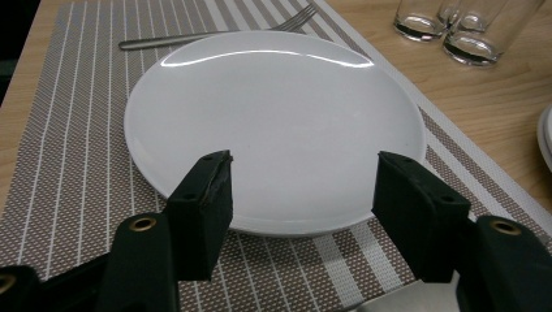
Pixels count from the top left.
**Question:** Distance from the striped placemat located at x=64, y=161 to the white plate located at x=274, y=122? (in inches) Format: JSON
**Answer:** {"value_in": 5.3}

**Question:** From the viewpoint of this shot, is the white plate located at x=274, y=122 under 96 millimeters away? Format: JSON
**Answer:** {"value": false}

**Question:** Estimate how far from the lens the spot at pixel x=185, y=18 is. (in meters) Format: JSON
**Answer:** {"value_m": 0.304}

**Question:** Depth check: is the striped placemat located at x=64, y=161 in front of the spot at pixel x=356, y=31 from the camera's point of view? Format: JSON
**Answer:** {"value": true}

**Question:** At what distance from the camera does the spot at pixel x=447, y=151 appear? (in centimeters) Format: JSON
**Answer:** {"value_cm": 20.5}

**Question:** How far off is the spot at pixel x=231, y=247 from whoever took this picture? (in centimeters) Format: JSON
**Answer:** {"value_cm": 14.7}

